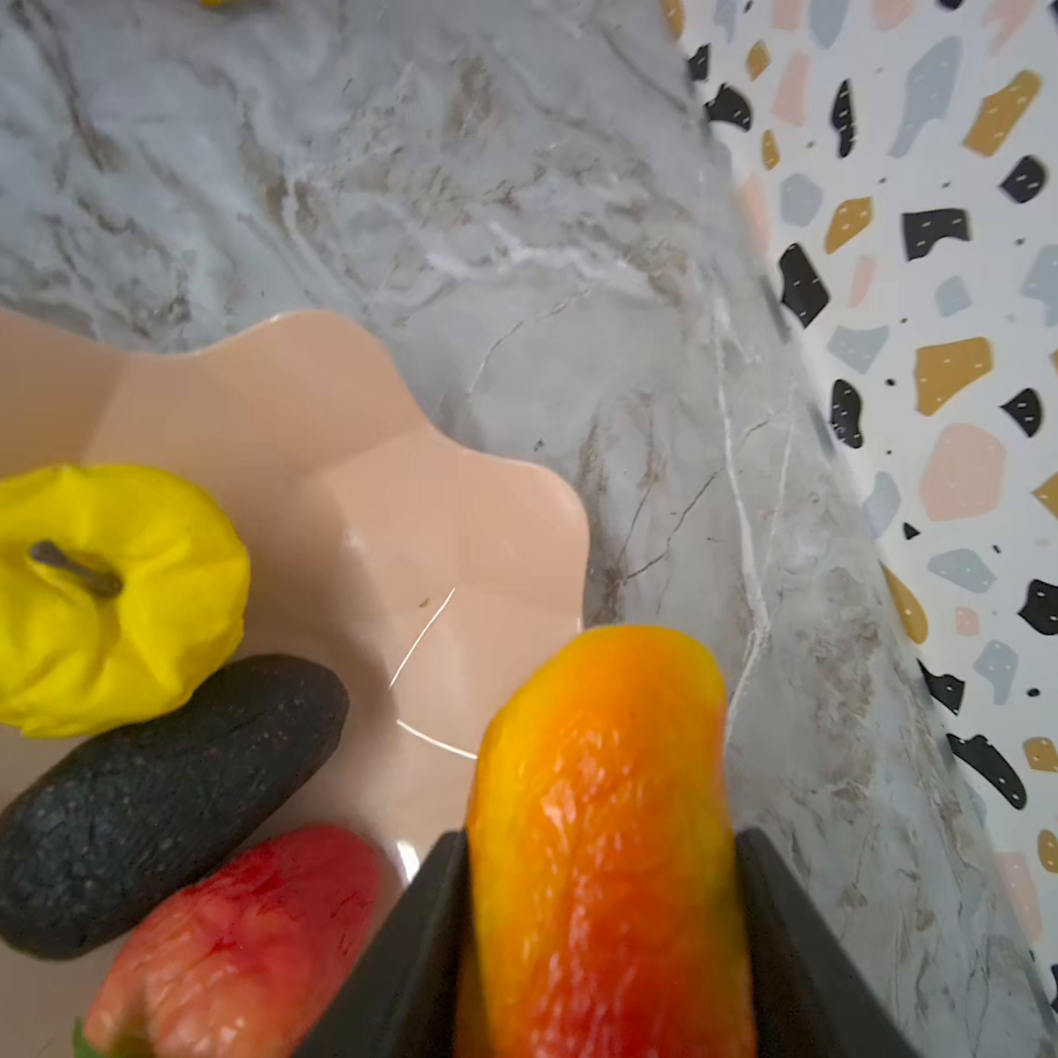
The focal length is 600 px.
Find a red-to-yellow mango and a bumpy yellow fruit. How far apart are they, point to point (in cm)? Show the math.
Red-to-yellow mango: pixel (607, 964), depth ≈ 6.9 cm
Bumpy yellow fruit: pixel (78, 582), depth ≈ 13.7 cm
Offset in the image plane ≈ 12.7 cm
Depth offset = 13.7 − 6.9 = 6.8 cm
Distance = √(offset in the image plane² + depth offset²) = √(12.7² + 6.8²) = 14.4 cm
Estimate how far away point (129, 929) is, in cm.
15.3
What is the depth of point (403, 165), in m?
0.309
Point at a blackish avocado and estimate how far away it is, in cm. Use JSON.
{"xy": [154, 799], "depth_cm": 15.2}
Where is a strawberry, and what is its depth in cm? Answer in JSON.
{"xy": [231, 967], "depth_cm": 14.5}
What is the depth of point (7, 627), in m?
0.127
